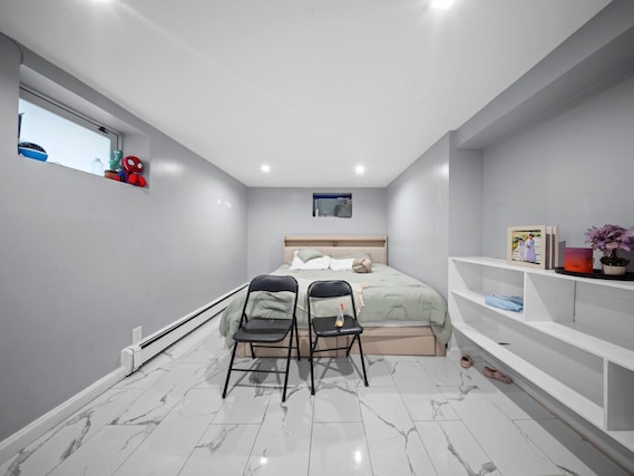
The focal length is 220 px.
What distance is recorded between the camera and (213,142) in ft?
8.78

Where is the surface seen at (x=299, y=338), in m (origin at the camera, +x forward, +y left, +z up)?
(2.21, 0.15, -1.00)

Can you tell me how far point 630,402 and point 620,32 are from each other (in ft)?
5.56

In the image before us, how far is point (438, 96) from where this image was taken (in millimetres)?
1650

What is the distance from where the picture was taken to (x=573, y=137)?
1328 millimetres

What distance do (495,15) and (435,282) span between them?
86.6 inches

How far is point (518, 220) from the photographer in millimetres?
1735

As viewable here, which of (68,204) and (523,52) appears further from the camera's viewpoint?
(68,204)

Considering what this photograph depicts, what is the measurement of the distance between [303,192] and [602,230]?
4121mm

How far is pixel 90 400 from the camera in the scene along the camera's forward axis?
5.76 ft

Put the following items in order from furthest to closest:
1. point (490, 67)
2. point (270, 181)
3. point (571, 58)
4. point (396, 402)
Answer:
point (270, 181) > point (396, 402) > point (490, 67) > point (571, 58)

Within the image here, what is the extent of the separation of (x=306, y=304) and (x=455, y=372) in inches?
57.7

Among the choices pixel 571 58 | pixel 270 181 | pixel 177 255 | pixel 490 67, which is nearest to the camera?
pixel 571 58

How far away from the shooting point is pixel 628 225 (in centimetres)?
106

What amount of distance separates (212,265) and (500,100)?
12.5 ft

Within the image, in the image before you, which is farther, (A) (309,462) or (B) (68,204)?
(B) (68,204)

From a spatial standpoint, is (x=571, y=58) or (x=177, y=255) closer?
(x=571, y=58)

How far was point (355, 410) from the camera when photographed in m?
1.53

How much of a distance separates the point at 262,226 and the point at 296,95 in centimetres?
329

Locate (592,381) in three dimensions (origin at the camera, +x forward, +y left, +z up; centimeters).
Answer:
(118, -165, -86)

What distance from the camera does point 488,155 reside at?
209cm

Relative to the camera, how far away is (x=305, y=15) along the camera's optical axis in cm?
110

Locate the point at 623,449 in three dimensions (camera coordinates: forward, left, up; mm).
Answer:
(1027, -1614, -1110)
